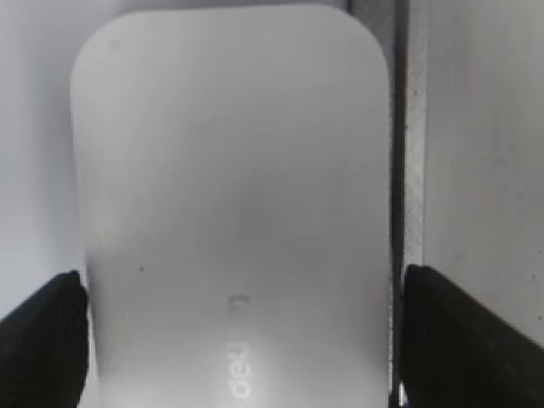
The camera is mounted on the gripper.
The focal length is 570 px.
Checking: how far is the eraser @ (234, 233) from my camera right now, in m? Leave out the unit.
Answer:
0.120
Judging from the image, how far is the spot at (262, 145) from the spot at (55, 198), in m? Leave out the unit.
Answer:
0.069
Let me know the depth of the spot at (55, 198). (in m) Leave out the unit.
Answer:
0.153
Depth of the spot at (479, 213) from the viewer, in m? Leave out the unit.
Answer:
0.159
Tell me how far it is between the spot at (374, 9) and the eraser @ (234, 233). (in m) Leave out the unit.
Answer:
0.063
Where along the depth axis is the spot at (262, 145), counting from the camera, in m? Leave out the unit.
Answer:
0.116
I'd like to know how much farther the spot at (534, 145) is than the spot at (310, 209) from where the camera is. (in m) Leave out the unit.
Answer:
0.035
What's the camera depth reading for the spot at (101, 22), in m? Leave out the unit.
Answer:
0.140
